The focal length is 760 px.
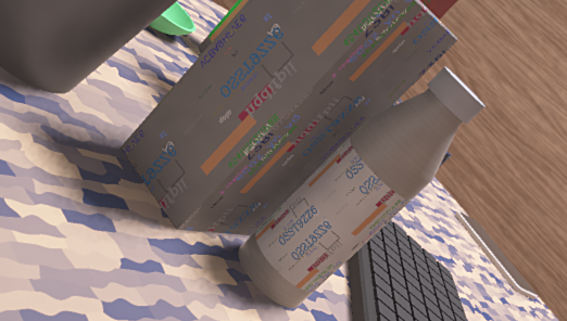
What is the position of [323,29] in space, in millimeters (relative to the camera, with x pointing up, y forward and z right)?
(64, 376, 19)

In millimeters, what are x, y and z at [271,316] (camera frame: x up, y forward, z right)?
(-84, 408, -7)

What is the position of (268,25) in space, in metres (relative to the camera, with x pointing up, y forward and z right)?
(0.069, 0.391, -0.007)

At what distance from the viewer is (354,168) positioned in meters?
0.402

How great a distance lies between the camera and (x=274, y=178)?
42.7cm

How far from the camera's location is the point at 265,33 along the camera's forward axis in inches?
15.42

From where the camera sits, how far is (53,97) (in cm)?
41.8

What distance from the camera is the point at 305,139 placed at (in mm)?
414

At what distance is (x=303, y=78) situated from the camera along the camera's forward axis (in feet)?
1.239

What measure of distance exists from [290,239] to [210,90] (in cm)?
9.1

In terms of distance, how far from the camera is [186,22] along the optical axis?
0.683 metres

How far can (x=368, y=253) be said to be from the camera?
568 millimetres

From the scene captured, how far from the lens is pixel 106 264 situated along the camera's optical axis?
0.332 meters
